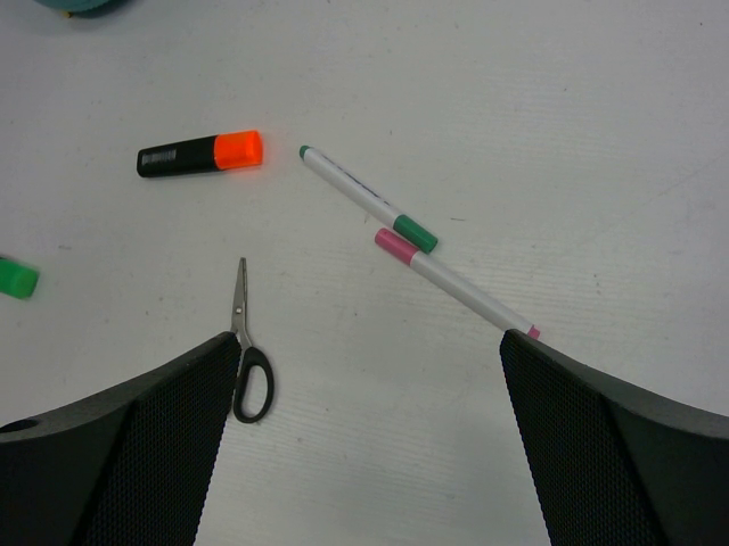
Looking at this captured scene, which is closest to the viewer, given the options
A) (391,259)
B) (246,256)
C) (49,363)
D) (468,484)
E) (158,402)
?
(158,402)

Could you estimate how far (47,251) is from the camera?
373 millimetres

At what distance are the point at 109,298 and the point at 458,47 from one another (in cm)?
32.8

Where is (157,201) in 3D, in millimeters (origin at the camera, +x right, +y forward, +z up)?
(-173, 357, 63)

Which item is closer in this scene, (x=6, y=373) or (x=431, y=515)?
(x=431, y=515)

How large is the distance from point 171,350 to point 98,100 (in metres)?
0.237

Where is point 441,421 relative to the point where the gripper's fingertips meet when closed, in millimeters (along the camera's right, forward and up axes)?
(44, 133, -71)

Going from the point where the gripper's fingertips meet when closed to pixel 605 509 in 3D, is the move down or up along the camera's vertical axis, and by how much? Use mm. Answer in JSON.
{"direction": "down", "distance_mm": 26}

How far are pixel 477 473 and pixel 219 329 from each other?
20.2 cm

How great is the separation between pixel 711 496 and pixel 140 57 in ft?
1.538

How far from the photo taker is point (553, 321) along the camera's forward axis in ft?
0.912

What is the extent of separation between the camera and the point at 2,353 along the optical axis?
1.198ft

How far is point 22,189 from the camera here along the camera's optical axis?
0.391 meters

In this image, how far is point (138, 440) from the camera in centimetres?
8.6

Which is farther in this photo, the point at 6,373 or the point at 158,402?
the point at 6,373

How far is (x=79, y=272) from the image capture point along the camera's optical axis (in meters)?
0.362

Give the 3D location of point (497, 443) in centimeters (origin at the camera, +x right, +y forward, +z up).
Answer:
(7.6, 27.3, -10.0)

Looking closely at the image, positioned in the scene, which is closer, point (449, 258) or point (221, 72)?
point (449, 258)

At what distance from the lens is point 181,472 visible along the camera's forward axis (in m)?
0.105

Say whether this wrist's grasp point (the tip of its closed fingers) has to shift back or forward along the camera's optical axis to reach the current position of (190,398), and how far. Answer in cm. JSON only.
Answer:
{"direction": "back", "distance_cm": 3.9}

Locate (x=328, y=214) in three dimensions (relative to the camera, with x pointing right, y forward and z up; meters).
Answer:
(-0.032, 0.323, 0.047)

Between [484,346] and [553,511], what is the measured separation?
7.04 inches

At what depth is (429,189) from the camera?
310 millimetres

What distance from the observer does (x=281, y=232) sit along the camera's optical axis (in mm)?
329

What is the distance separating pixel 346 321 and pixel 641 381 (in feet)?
0.606

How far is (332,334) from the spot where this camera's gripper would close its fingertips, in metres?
0.161

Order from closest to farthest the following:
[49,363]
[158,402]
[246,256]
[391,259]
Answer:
[158,402], [391,259], [246,256], [49,363]
